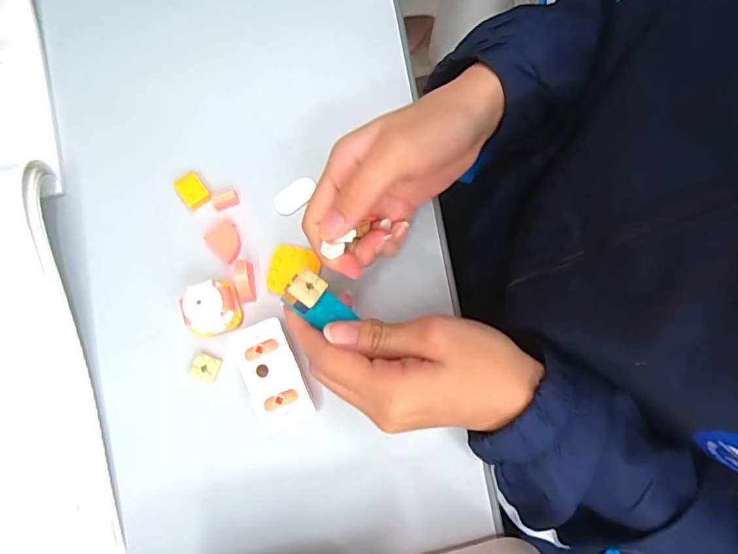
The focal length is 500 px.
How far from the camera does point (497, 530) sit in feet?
0.972

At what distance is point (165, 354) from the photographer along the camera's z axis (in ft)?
1.054

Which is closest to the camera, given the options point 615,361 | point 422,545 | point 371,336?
point 615,361

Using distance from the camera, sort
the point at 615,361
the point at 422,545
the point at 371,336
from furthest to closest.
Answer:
the point at 422,545, the point at 371,336, the point at 615,361

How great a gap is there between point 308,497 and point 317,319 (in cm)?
11.4

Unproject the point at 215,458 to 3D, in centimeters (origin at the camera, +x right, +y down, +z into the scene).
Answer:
(-9.6, 11.3, 30.9)

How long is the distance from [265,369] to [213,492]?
85 mm

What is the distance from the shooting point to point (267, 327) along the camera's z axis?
0.994 ft

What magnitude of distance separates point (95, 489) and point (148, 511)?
0.112 feet

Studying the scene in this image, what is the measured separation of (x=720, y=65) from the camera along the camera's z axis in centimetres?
19.2

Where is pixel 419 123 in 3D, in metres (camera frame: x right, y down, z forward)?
(0.025, -0.078, 0.252)

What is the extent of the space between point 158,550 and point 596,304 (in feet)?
0.928

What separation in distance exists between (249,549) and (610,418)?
21.8cm

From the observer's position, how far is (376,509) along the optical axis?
29.8 cm

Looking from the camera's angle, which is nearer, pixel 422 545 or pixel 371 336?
pixel 371 336

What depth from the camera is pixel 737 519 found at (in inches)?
10.42

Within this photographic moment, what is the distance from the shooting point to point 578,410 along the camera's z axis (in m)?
0.257

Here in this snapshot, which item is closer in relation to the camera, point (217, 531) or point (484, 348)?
point (484, 348)

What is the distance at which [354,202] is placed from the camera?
0.256m

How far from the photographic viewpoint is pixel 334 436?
30.6 cm

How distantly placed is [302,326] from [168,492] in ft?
0.461

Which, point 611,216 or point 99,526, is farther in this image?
point 99,526

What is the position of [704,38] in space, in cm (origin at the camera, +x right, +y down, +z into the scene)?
(13.6, -9.7, 20.1)
